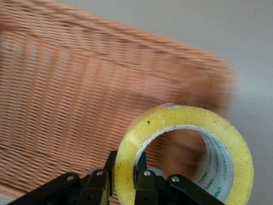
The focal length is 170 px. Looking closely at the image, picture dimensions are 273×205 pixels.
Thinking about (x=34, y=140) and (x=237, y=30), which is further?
(x=34, y=140)

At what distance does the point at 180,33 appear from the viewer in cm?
22.7

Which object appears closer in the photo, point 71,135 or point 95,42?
point 95,42

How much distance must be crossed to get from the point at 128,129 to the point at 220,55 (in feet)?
0.548

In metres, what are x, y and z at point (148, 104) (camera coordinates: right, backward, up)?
(0.015, -0.239, 0.000)

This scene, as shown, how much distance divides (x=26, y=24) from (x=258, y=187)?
40.4 centimetres

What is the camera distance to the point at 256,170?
245 mm

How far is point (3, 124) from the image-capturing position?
256 millimetres

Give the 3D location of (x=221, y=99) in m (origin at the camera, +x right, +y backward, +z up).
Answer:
(0.093, -0.182, 0.005)

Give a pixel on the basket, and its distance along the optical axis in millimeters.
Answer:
(63, 106), 247 millimeters

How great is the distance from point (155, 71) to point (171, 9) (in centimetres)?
8.7

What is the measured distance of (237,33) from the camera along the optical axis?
0.223 metres

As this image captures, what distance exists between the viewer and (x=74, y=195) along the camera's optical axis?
107 mm

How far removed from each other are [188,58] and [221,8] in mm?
108

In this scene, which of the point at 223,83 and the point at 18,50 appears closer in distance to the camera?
the point at 223,83

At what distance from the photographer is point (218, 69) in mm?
176

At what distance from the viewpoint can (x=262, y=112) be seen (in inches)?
9.22

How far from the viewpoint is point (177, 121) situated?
12.9 cm
